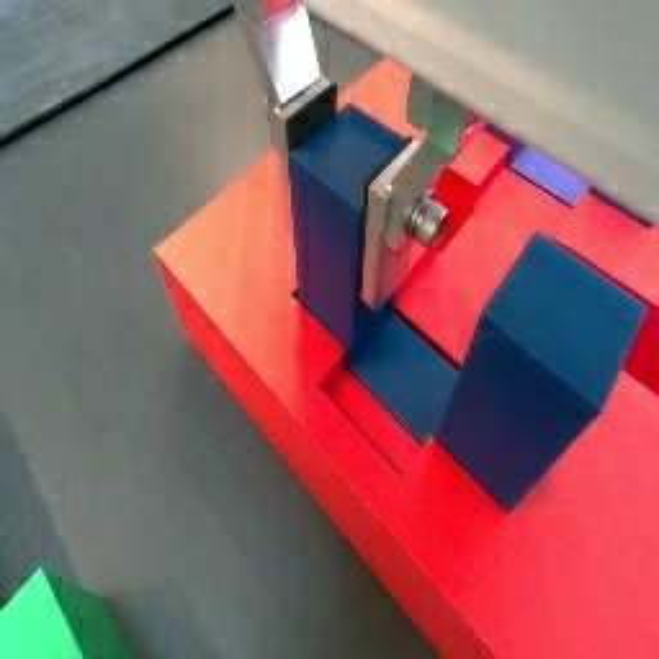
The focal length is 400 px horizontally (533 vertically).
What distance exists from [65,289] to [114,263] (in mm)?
31

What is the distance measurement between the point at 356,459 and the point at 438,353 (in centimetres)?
5.9

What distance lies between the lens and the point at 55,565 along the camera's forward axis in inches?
7.03

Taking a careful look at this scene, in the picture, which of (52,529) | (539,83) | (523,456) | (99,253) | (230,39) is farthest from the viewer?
(230,39)

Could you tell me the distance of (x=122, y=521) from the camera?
7.35 inches

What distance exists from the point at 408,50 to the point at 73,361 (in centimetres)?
22.4

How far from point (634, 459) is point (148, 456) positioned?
8.13 inches

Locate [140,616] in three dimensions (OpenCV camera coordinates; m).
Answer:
(-0.077, 0.092, 0.169)

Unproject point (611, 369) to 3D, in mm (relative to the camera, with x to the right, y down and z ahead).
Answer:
(69, 7, 95)

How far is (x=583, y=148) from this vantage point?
6.2cm

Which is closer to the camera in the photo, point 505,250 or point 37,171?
point 505,250

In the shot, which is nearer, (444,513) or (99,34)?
(444,513)

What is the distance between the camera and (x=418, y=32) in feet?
0.245

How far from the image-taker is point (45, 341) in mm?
233

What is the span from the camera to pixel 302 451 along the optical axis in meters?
0.165

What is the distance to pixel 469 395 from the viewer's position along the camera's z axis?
12.0 cm

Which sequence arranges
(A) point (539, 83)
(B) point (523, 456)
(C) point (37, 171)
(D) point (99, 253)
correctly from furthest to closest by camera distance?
(C) point (37, 171) → (D) point (99, 253) → (B) point (523, 456) → (A) point (539, 83)

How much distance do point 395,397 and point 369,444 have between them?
1.10 inches

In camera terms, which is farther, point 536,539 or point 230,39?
point 230,39

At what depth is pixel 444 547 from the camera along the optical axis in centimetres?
12.8

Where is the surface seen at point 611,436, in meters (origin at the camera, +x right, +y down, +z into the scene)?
(0.104, 0.029, 0.143)

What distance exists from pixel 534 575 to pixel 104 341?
22.7cm

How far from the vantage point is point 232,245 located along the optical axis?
0.620ft
